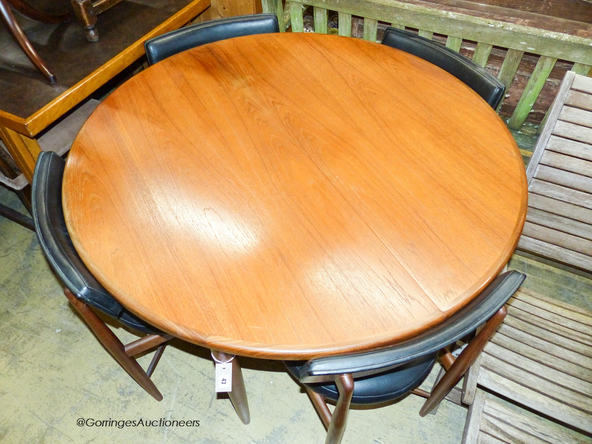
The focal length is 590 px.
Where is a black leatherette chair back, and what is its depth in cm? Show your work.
Position in the image: (403, 355)
Endpoints: (314, 391), (524, 279)
Size in the image = √((524 − 314)² + (391 − 279)²) = 238 px
True size ≈ 52.0 cm
Depth = focal length × true size ÷ size in the image = 590 × 52.0 ÷ 238 = 128.9 cm
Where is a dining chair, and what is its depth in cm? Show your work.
Position in the image: (84, 279)
Endpoints: (37, 160), (157, 400)
Size in the image = √((157 − 37)² + (400 − 160)²) = 268 px
True size ≈ 66.9 cm
Depth = focal length × true size ÷ size in the image = 590 × 66.9 ÷ 268 = 147.3 cm
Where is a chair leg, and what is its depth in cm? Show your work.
Position in the image: (114, 345)
Endpoints: (65, 289), (161, 399)
Size in the image = √((161 − 65)² + (399 − 289)²) = 146 px
True size ≈ 40.3 cm
Depth = focal length × true size ÷ size in the image = 590 × 40.3 ÷ 146 = 162.9 cm
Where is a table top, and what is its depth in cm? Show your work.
Position in the image: (293, 196)
Endpoints: (63, 196), (524, 196)
Size in the image = 524 − 63 = 461 px
True size ≈ 121.1 cm
Depth = focal length × true size ÷ size in the image = 590 × 121.1 ÷ 461 = 155.0 cm
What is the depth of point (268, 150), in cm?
165.8
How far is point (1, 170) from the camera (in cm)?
209.0
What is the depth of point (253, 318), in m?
1.323
